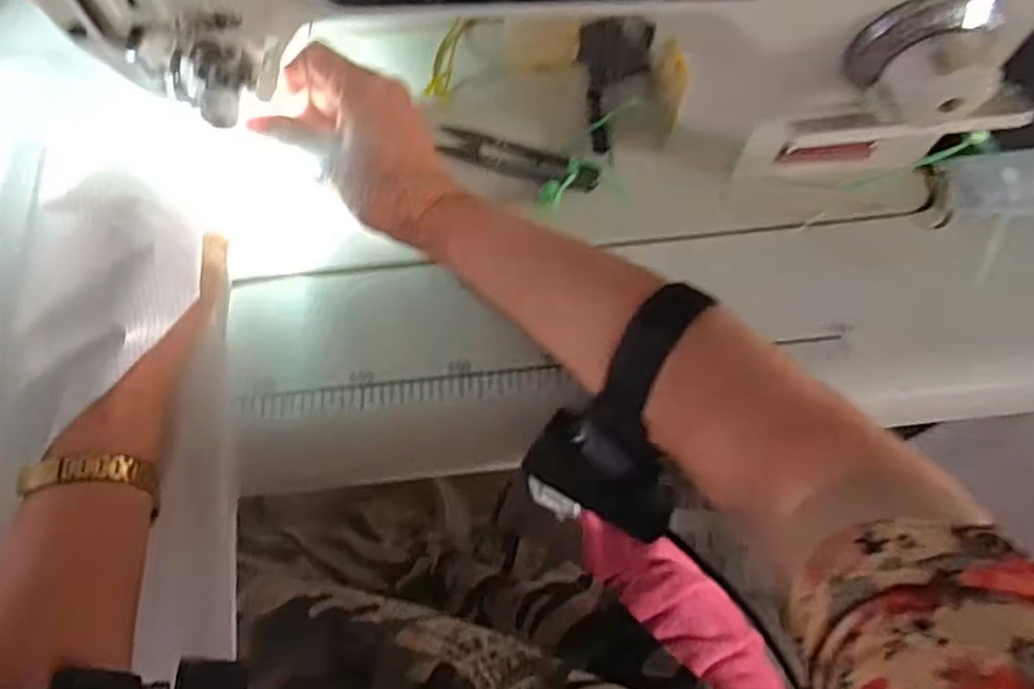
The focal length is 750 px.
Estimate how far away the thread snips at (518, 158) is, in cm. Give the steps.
Edges: (434, 139), (597, 183)
Real size ≈ 9.9 cm
Size in pixels = √((597 − 434)² + (183 − 139)²) = 169 px
Depth = focal length × real size ÷ size in pixels = 750 × 9.9 ÷ 169 = 43.9 cm
